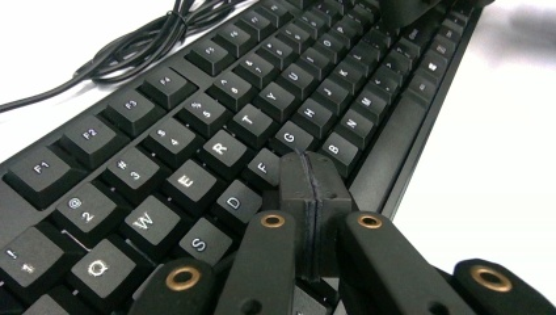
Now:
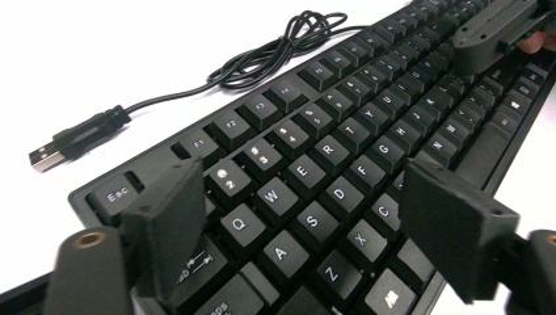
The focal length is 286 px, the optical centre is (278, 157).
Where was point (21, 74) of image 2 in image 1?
out of view
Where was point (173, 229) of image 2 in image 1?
on the gripper
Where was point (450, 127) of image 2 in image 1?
[365, 101]
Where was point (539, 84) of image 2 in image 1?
[455, 41]
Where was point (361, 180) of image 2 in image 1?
[261, 180]
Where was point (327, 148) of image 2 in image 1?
[218, 147]
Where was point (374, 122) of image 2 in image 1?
[278, 106]
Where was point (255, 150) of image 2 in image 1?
[122, 164]
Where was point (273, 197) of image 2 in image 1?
[146, 222]
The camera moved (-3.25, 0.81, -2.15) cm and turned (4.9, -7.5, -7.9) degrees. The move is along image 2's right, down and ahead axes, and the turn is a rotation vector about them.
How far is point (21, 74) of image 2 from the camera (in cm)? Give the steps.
Same point in image 1: out of view, so can't triangulate
Estimated depth ≈ 16.3 cm
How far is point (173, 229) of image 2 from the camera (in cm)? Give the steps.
Same point in image 1: it moves with the camera, so can't triangulate
Estimated depth ≈ 7.2 cm
